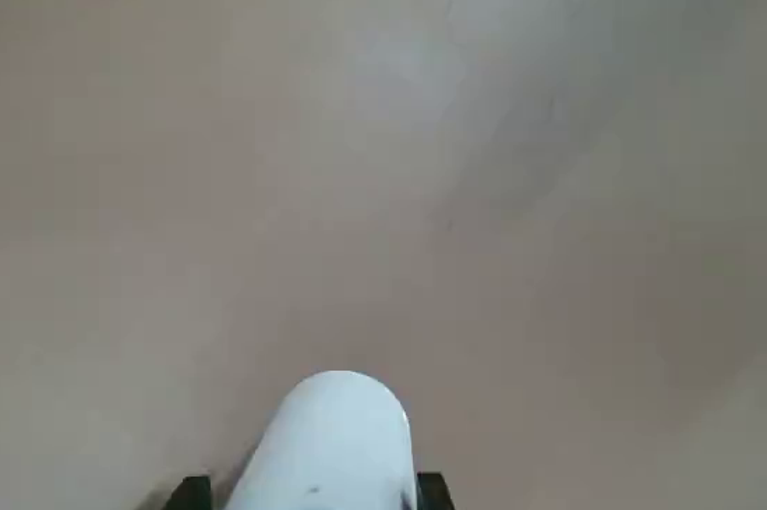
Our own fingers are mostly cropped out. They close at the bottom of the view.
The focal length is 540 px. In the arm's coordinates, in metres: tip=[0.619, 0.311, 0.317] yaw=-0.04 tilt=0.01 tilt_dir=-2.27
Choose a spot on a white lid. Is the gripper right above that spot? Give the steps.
White lid: pixel (324, 493)
Going straight down, the gripper lands at: (316, 489)
Gap right in the image ≈ 0.003 m
Gap up in the image ≈ 0.015 m
Image right, in the arm's axes = (cos(yaw), sin(yaw)) = (cos(-0.04), sin(-0.04)) = (0.999, -0.040)
Image up, in the arm's axes = (-sin(yaw), cos(yaw)) = (0.040, 0.999)
Move = gap right · image right + gap up · image up = 0.003 · (0.999, -0.040) + 0.015 · (0.040, 0.999) = (0.004, 0.015) m
New position = tip + move = (0.619, 0.311) + (0.004, 0.015) = (0.623, 0.326) m
Distance to move = √(0.004² + 0.015²) = 0.016 m
Lined up (within 0.02 m)? 0.016 < 0.02, so yes
